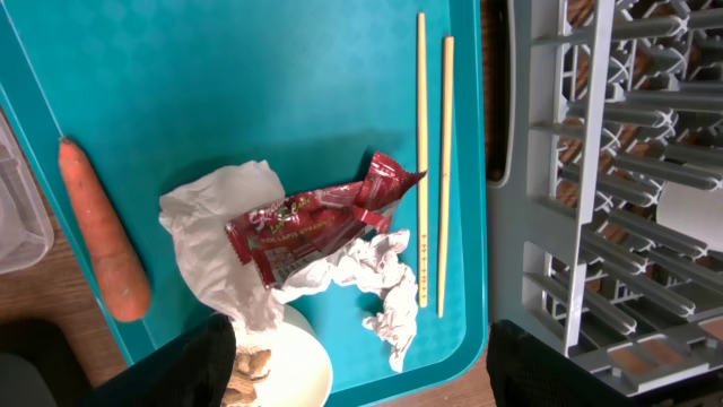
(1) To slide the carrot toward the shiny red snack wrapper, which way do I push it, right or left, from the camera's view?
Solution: right
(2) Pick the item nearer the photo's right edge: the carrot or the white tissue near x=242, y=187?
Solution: the white tissue
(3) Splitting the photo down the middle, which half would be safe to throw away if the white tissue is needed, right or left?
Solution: right
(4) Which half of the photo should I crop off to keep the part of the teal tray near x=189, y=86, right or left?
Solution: right
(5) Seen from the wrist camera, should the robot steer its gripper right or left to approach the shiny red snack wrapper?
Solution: left
